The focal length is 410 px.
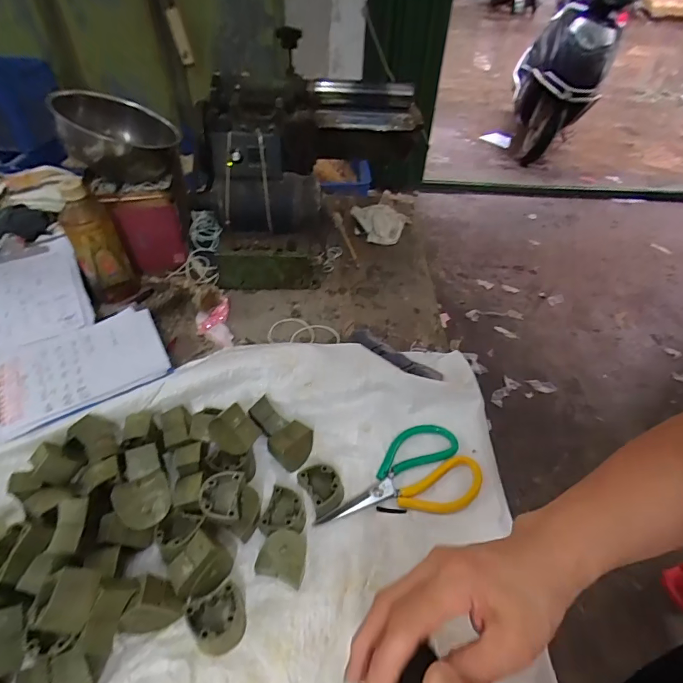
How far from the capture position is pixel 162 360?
53.6 centimetres

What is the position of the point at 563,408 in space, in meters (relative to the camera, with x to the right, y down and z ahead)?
(0.764, 0.231, 1.422)

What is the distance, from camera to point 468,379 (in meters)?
0.548

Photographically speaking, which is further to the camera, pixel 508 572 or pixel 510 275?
pixel 510 275

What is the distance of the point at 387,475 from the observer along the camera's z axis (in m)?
0.474

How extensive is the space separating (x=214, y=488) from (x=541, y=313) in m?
1.685

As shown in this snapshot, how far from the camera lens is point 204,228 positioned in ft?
2.528

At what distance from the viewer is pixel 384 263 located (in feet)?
2.490

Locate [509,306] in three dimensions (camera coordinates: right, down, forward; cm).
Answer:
(71.3, -15.0, 175.6)

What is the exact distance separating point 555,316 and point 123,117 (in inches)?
66.35

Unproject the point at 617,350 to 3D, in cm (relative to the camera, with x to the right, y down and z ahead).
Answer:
(108.5, 3.6, 162.5)

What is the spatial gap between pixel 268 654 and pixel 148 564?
144 millimetres

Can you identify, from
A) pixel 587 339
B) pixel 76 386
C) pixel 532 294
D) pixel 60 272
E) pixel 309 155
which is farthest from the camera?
pixel 532 294

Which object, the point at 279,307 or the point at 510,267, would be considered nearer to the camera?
the point at 279,307

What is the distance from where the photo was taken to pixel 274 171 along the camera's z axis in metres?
0.624

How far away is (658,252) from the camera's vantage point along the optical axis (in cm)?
218.0

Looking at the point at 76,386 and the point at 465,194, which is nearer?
the point at 76,386

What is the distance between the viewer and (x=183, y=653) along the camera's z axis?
1.160ft

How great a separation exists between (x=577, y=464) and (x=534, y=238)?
50.37 inches

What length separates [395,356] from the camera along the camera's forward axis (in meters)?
0.599

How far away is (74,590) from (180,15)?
6.942 feet

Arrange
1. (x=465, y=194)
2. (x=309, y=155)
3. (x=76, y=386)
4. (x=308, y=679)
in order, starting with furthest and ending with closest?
(x=465, y=194) → (x=309, y=155) → (x=76, y=386) → (x=308, y=679)

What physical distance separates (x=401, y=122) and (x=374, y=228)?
19.4cm
